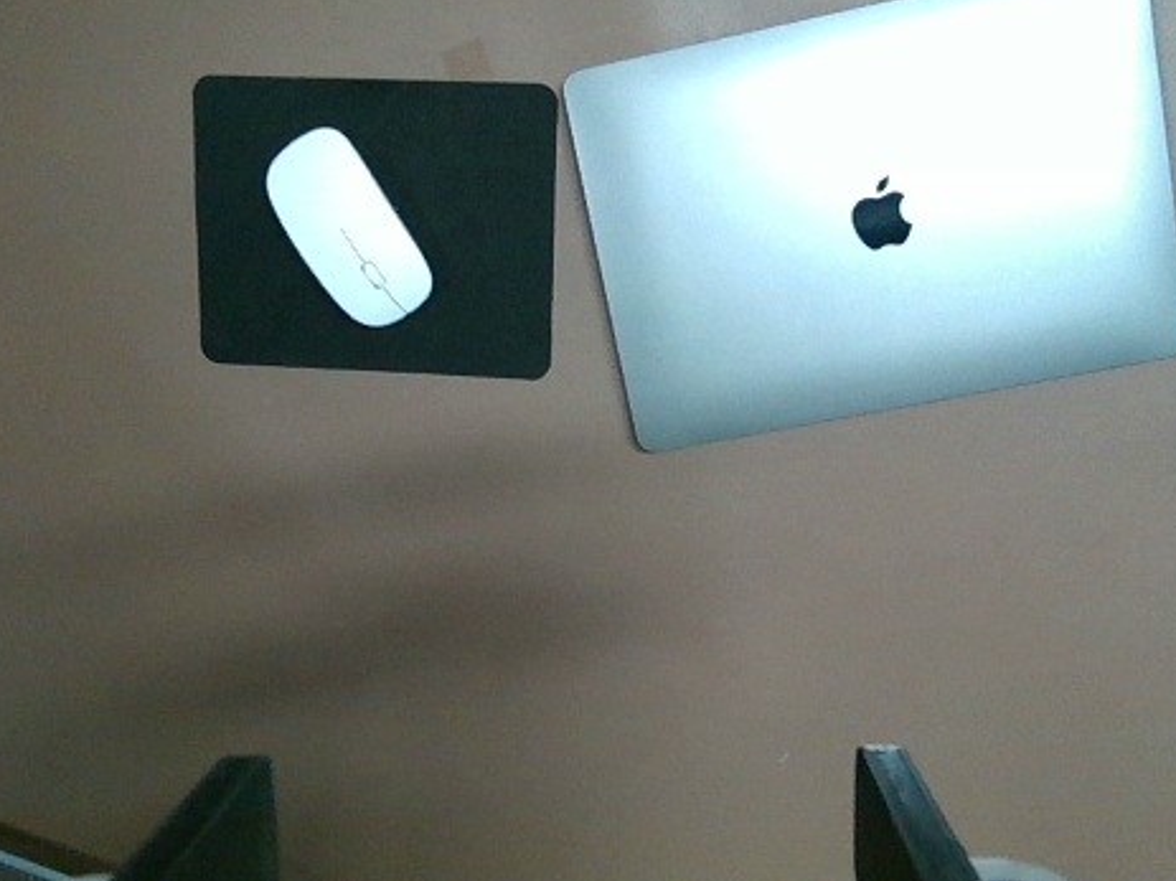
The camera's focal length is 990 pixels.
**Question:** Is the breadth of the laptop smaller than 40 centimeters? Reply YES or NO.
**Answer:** YES

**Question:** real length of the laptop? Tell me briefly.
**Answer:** I'd say 30.3 centimeters.

